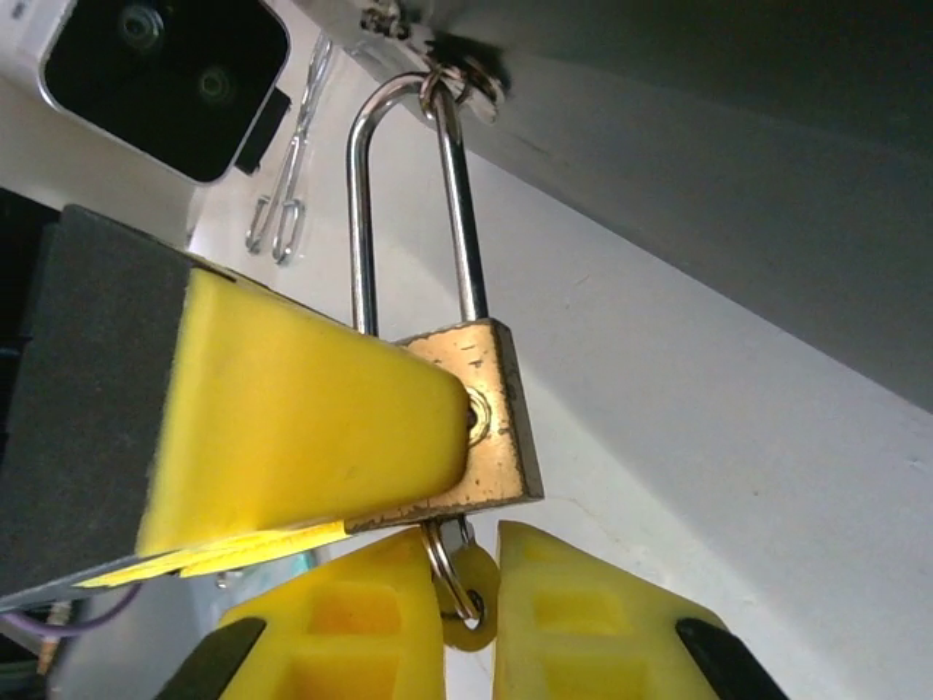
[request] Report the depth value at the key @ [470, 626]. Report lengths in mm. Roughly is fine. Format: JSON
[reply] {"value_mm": 82}
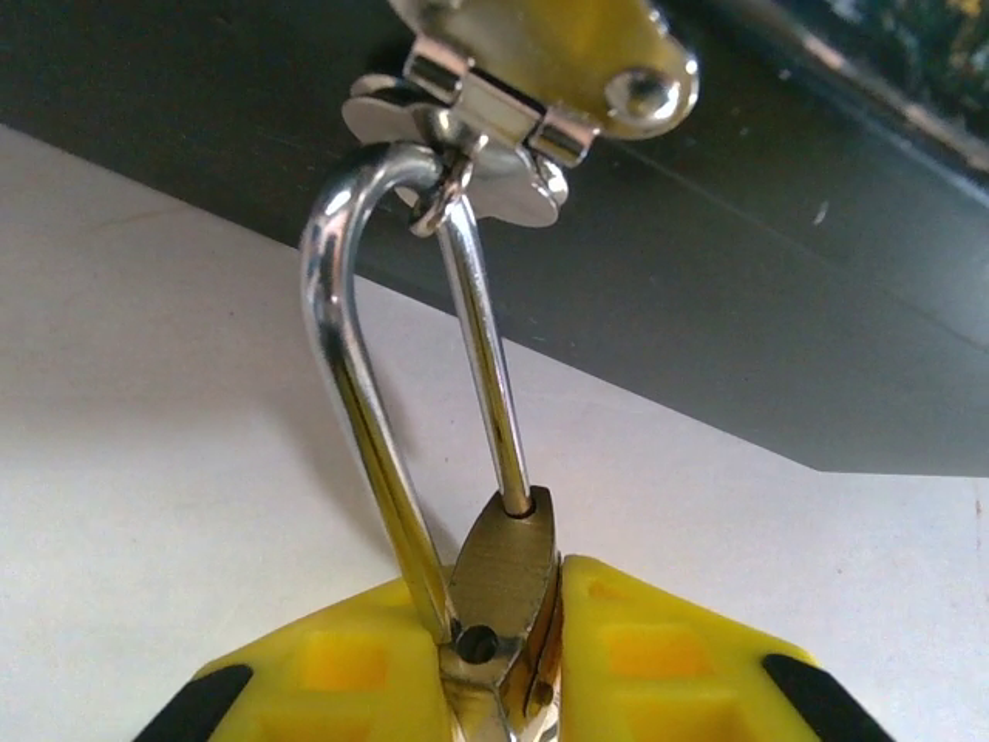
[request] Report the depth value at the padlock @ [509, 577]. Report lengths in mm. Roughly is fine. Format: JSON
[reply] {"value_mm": 83}
